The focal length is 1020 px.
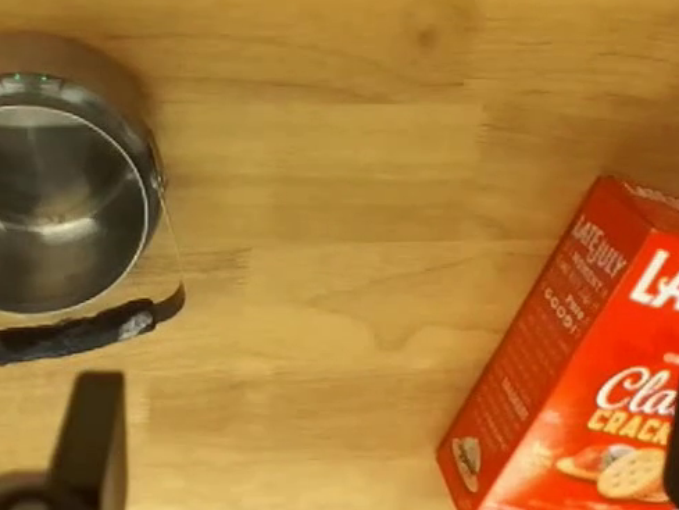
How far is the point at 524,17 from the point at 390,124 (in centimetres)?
7.7

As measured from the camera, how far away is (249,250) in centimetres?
52.0

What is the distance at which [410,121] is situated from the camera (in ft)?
1.648

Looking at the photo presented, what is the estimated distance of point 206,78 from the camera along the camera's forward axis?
1.533 ft

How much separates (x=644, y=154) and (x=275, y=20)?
8.17 inches

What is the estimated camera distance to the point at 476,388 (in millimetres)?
598

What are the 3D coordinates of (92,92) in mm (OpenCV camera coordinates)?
(-98, -64, 396)

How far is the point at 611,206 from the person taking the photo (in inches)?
20.72

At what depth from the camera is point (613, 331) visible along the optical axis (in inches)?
20.35

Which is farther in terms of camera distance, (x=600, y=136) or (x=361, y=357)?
(x=361, y=357)

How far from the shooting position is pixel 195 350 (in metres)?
0.547

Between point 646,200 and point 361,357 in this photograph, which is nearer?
point 646,200

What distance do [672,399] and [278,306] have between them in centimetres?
20.9

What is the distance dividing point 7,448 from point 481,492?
0.265m

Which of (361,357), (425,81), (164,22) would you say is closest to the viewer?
(164,22)

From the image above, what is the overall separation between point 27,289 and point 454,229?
0.224 m

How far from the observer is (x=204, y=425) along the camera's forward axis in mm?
575

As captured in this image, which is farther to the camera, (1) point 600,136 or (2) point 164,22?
(1) point 600,136

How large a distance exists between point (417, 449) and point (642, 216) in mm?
202

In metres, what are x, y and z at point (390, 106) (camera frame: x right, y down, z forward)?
(0.024, -0.071, 0.496)

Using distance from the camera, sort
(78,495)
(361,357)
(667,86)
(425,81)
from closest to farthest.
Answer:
(78,495) < (425,81) < (667,86) < (361,357)

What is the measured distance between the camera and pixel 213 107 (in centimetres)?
47.5

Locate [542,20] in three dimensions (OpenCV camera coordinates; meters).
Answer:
(0.092, -0.108, 0.490)
